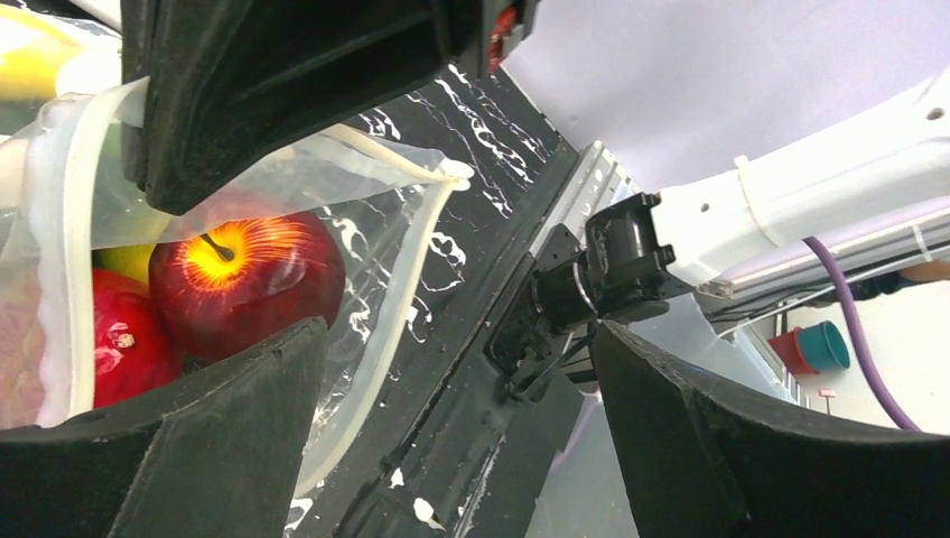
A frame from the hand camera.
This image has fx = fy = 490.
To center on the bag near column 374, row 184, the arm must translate left.
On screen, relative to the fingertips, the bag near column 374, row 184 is higher.
